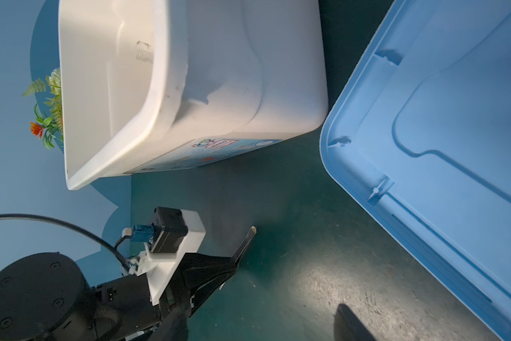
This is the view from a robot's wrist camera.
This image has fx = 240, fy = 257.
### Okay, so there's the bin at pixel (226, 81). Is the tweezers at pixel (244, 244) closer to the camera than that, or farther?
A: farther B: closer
A

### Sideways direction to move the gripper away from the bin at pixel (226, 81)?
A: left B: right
B

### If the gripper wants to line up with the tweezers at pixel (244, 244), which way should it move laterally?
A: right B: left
B

